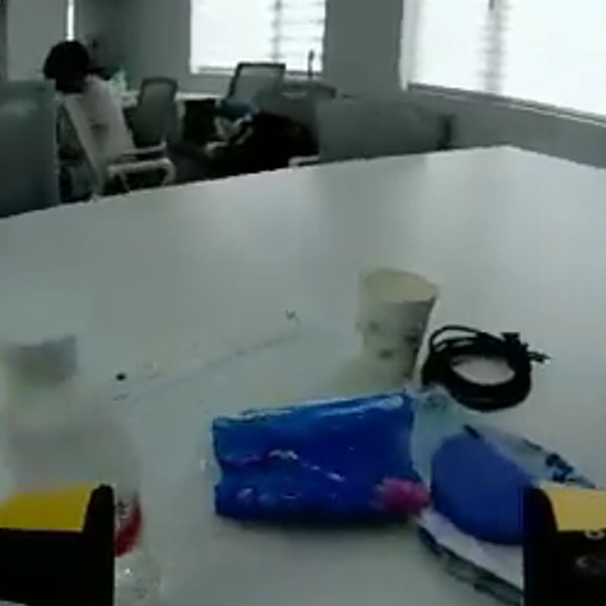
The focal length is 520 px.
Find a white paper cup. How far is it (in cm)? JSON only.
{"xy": [399, 335], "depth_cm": 44.3}
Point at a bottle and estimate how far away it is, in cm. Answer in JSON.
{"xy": [62, 428], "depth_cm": 17.2}
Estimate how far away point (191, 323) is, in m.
0.513
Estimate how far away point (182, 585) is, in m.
0.241
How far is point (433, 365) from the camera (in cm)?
45.6
